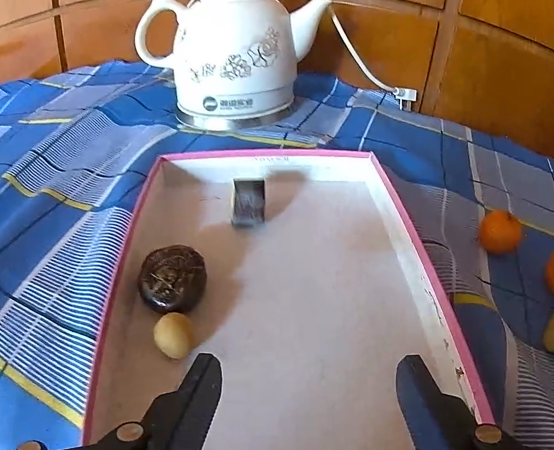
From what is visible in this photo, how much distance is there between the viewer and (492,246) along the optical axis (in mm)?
265

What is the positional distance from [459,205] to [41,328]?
36.1cm

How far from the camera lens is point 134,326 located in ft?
0.66

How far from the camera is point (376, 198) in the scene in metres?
0.30

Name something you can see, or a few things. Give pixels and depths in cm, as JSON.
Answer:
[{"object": "pink-rimmed tray", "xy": [435, 291], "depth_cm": 19.6}, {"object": "dark round fruit", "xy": [173, 280], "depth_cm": 20.3}, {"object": "small pale yellow fruit", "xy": [173, 336], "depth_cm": 17.9}, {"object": "small dark-topped block", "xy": [249, 201], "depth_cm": 25.0}]

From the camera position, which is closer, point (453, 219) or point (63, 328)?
point (63, 328)

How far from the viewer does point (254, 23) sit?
34.9 cm

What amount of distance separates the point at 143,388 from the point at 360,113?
40.9 cm

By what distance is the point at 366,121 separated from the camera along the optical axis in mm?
428

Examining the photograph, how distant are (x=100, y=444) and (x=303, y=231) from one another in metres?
0.22

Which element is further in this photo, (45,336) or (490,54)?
(490,54)

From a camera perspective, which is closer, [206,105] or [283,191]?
[283,191]

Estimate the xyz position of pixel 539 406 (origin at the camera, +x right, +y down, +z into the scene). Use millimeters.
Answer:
(144, 97, 142)

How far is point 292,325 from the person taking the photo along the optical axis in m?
0.21

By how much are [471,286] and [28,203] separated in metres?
0.39

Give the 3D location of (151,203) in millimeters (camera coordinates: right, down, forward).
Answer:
(-97, -18, 270)

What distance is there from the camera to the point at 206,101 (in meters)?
0.39

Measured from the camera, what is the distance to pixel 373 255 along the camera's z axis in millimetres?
253
